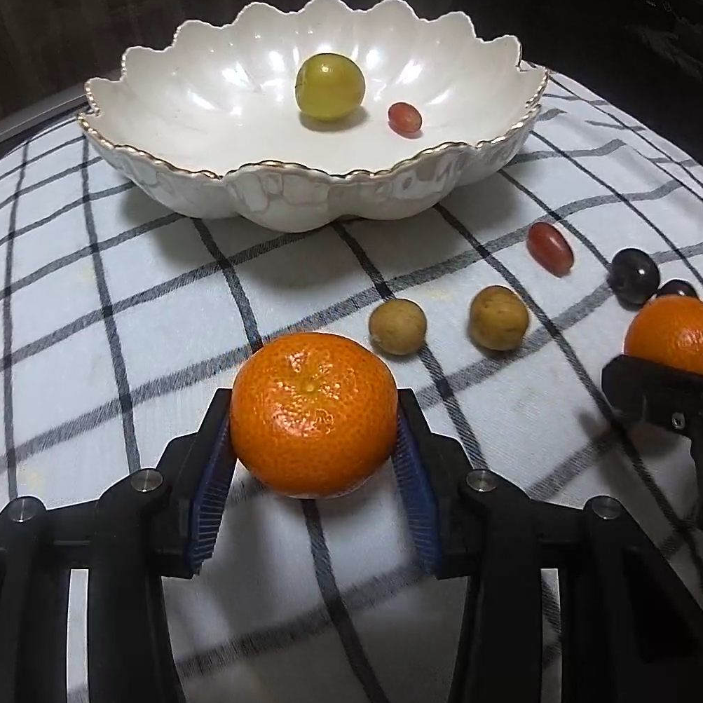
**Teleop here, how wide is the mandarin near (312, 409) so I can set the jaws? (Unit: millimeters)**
~39 millimeters

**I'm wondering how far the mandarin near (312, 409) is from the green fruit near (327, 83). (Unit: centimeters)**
~22.0 centimeters

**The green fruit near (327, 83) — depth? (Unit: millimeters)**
~247 millimeters

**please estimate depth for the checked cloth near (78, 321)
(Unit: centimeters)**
~18.8 centimeters

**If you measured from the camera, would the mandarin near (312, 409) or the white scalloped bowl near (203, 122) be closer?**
the mandarin

